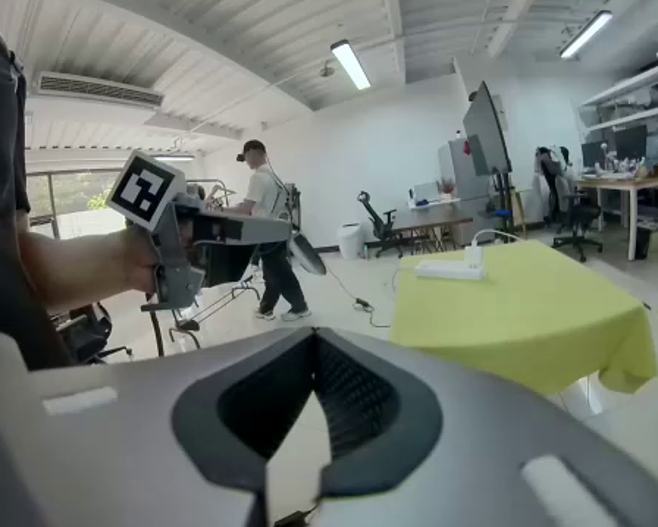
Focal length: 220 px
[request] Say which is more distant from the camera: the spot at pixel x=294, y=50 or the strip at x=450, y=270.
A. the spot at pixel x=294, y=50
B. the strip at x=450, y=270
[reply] A
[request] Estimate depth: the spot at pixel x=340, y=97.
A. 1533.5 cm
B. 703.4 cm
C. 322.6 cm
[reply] C
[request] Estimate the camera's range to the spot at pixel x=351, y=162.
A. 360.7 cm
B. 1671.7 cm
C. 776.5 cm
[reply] A
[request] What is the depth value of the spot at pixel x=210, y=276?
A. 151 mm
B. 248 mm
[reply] B
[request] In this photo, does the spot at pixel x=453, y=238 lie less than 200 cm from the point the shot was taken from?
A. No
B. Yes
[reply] A
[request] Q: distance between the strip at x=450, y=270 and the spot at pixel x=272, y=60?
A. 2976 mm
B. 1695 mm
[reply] A
